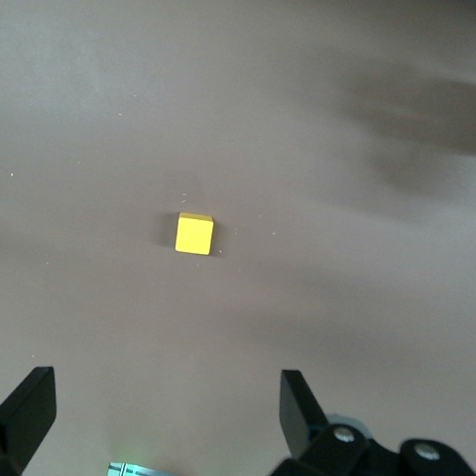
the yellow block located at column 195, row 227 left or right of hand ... right
